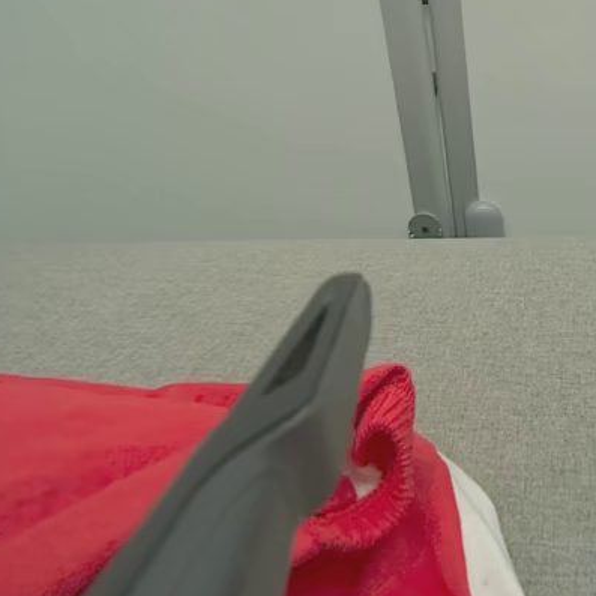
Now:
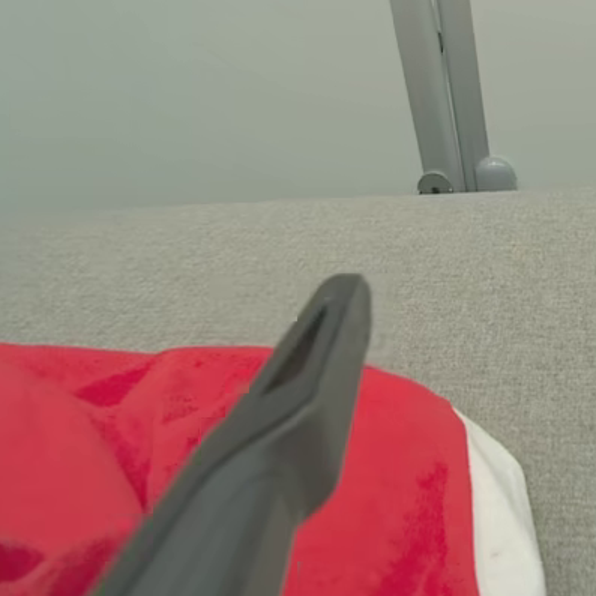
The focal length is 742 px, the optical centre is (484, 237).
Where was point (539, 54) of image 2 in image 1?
[529, 103]
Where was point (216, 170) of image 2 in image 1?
[212, 203]
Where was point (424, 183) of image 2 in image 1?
[414, 224]
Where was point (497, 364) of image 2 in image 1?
[476, 408]
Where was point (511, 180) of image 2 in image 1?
[499, 224]
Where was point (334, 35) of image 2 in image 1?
[332, 78]
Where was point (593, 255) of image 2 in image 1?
[571, 306]
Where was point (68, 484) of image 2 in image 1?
[72, 513]
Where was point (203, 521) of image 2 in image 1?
on the gripper
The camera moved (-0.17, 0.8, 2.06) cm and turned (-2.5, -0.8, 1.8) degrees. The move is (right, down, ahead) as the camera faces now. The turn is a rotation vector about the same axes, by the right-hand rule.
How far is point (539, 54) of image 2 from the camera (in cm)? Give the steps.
Match in image 1: (529, 103)
Lens distortion: small
Corrected for the turn = (529, 103) rotated by (2.5, 0.8, -1.8) degrees = (535, 68)
Disparity in y = 68 − 54 = 14 px
Pixels from centre = 68 − 237 = -169 px
Depth = (focal length × move down − pixels from centre × move ahead) ÷ disparity = (742 × 0.8 − (-169) × 2.06) ÷ 14 = (593.6 − (-348.14)) ÷ 14 = 941.74 ÷ 14 = 67.3 cm
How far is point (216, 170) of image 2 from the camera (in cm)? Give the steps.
Match in image 1: (212, 203)
Lens distortion: small
Corrected for the turn = (212, 203) rotated by (2.5, 0.8, -1.8) degrees = (222, 179)
Disparity in y = 179 − 170 = 9 px, too small to triangulate
Depth ≈ 78.5 cm
